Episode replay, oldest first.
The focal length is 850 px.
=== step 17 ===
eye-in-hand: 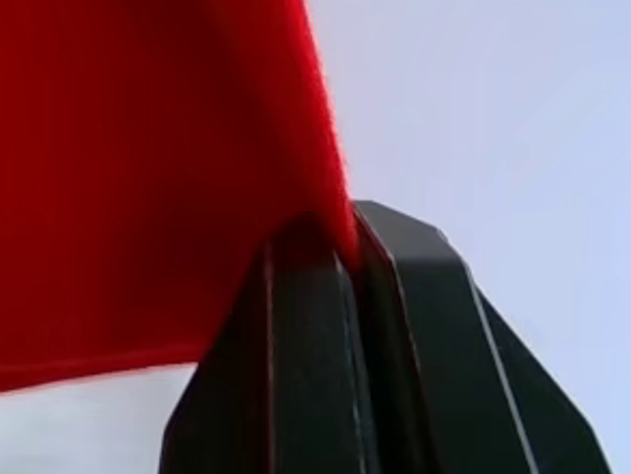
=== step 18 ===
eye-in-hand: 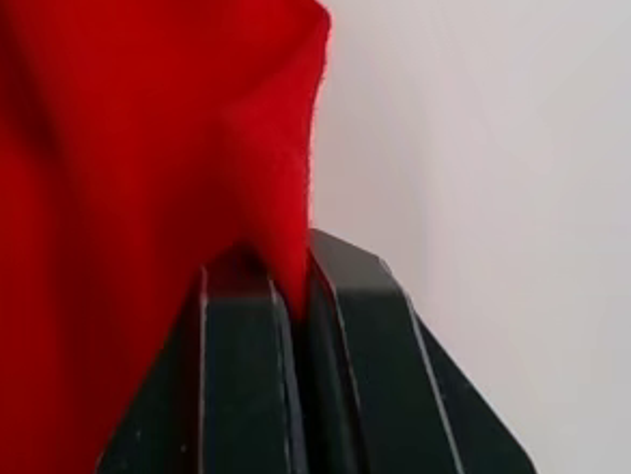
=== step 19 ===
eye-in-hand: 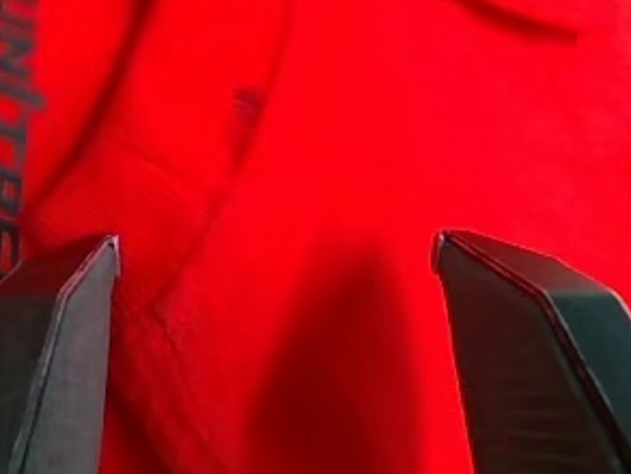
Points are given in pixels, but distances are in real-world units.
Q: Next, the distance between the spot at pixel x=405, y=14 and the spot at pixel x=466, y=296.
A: 2.5 inches
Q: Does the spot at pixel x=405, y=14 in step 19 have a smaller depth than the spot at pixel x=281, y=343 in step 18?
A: No
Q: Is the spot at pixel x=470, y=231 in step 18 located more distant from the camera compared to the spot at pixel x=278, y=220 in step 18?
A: Yes
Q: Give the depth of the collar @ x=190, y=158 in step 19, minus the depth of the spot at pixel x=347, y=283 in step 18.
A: 1.2 inches
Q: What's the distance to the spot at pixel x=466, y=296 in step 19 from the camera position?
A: 3.6 inches
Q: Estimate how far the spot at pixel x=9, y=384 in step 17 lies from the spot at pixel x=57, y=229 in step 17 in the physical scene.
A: 0.9 inches
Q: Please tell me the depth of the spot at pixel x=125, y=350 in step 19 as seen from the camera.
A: 3.6 inches
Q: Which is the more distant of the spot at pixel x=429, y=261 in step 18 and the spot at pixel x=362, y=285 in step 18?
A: The spot at pixel x=429, y=261 in step 18
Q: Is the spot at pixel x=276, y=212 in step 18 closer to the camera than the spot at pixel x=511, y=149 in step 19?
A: Yes
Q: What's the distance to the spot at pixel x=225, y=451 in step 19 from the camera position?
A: 3.7 inches
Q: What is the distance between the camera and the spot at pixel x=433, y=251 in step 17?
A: 3.1 inches
